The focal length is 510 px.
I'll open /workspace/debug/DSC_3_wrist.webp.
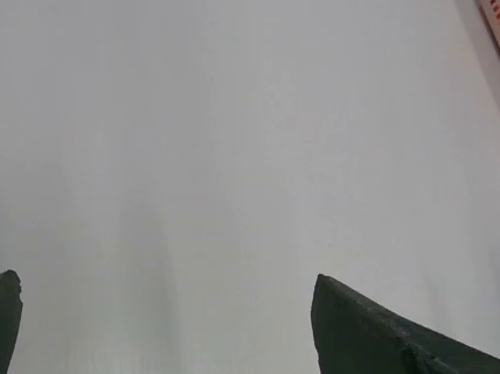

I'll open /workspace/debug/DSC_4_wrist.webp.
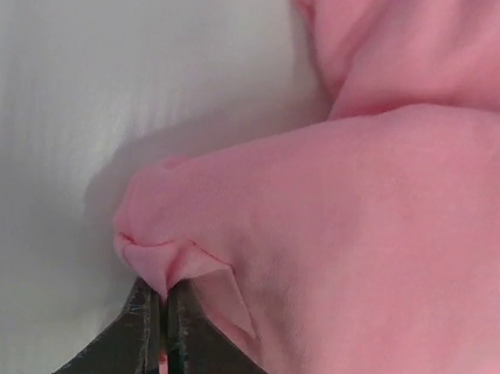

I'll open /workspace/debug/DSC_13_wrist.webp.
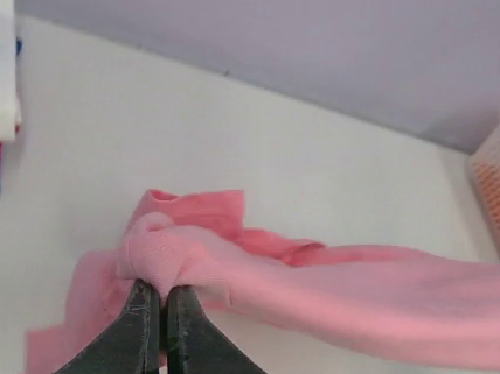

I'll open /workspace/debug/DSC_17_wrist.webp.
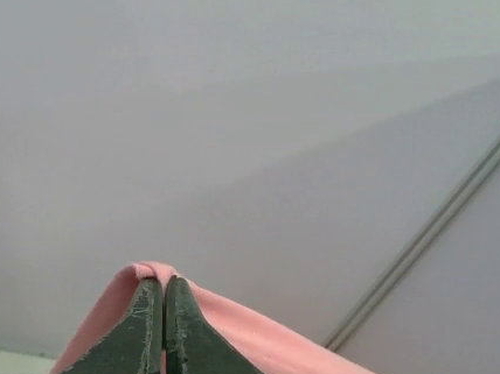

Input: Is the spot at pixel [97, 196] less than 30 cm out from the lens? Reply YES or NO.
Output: NO
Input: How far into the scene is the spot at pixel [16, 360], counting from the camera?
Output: 82.2 cm
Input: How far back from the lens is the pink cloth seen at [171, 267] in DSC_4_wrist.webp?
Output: 13.0 cm
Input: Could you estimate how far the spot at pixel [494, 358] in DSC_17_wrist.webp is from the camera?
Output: 94.0 cm
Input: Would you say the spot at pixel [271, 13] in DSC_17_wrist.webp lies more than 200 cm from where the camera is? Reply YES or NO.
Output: NO
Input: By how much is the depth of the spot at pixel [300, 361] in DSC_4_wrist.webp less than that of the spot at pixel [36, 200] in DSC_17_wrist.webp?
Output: 59.7 cm
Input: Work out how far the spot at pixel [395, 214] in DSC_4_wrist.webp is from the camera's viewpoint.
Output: 13.8 cm
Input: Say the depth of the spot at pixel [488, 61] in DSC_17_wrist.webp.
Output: 95.1 cm
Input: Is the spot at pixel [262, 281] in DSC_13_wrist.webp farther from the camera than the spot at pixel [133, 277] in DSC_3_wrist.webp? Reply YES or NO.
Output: NO
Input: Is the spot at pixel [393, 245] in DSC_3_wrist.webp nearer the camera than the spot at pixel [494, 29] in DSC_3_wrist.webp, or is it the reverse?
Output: the spot at pixel [393, 245] in DSC_3_wrist.webp
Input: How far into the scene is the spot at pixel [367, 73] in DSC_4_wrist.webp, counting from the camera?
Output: 14.7 cm
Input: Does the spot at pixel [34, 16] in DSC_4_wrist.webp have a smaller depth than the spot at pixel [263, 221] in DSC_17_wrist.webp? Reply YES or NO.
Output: YES
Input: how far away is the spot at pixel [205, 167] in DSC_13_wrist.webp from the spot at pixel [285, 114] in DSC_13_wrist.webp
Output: 16.8 cm
